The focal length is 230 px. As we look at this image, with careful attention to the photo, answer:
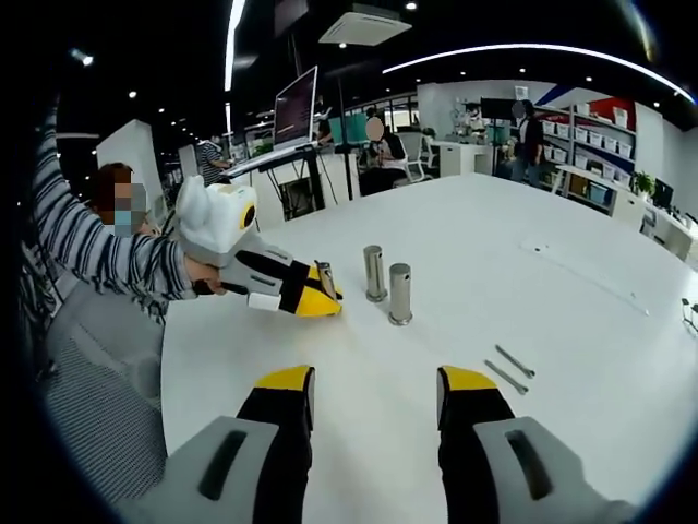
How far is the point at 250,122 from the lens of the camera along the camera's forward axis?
3721 millimetres

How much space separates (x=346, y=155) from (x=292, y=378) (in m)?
1.844

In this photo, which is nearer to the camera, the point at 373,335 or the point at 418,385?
the point at 418,385

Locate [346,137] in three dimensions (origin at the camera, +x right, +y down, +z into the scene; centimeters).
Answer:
(-12.8, -101.7, 160.3)

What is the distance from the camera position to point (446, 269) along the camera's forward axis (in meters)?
0.309

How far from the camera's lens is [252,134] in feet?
12.535

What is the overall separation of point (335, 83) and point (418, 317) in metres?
1.964

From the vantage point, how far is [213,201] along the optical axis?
0.162 meters

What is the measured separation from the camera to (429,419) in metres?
0.143

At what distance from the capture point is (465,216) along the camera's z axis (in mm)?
467

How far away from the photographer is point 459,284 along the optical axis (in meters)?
0.278

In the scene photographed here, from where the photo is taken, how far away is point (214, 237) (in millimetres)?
166

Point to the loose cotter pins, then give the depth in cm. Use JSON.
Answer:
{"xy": [516, 361], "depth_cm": 16.7}

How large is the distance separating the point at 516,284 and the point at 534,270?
6.1cm

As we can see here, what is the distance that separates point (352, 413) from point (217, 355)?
0.166m

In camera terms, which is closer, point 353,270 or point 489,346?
point 489,346

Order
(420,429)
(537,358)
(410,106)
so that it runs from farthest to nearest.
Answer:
1. (410,106)
2. (537,358)
3. (420,429)

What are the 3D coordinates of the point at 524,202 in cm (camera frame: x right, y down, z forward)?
(48.2, -19.3, 54.9)
